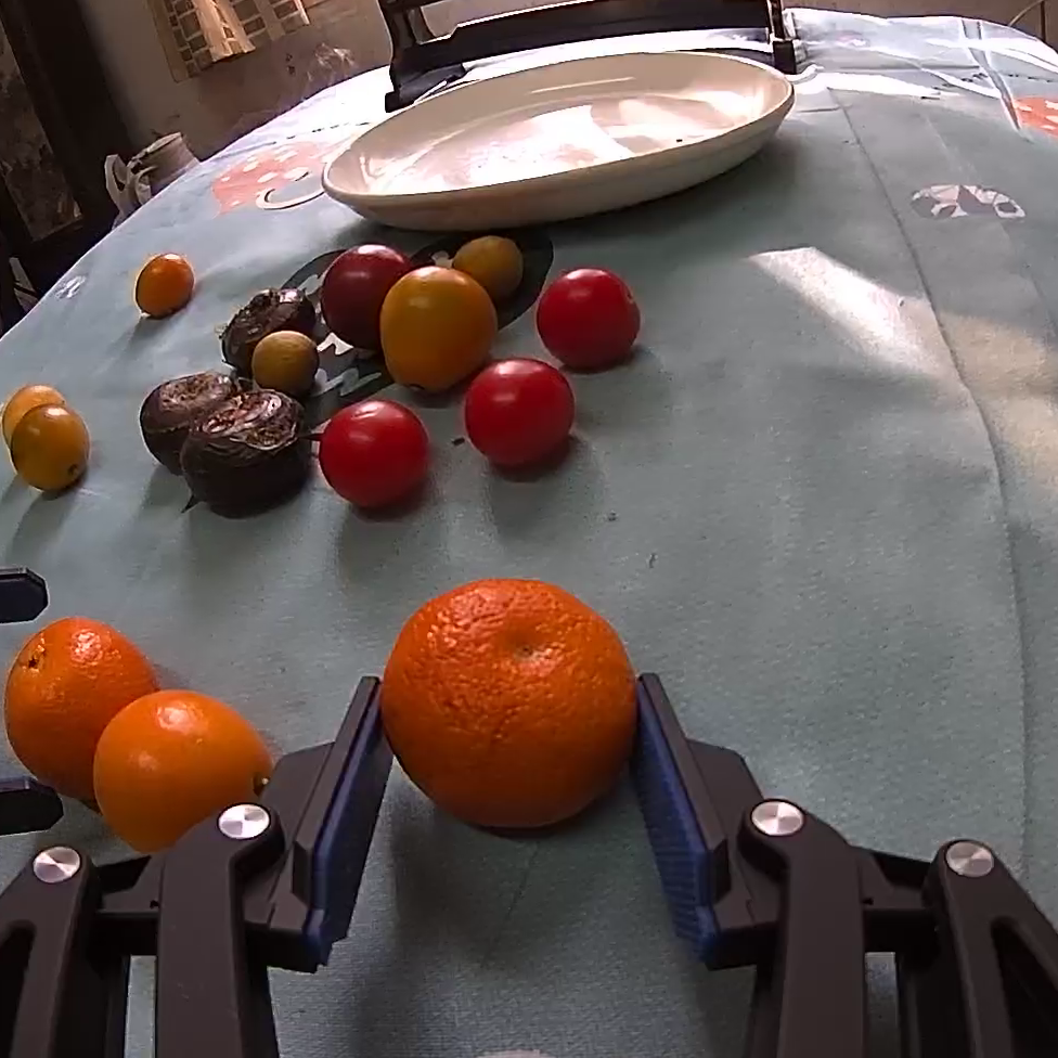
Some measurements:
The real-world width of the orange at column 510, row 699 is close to 0.042 m.
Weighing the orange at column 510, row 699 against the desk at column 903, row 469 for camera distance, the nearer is the orange.
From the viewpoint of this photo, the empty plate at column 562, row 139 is 0.334 m away.
